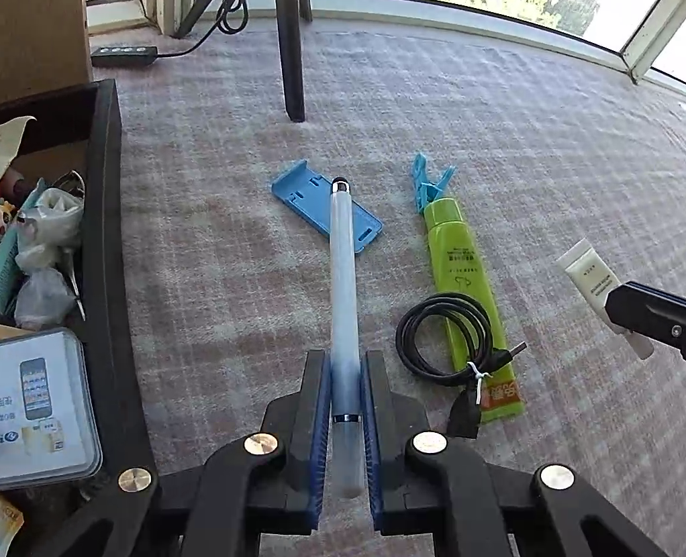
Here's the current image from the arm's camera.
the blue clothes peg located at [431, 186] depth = 30.1 cm
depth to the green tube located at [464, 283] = 26.8 cm
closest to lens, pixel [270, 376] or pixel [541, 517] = pixel [541, 517]
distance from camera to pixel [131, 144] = 27.1 cm
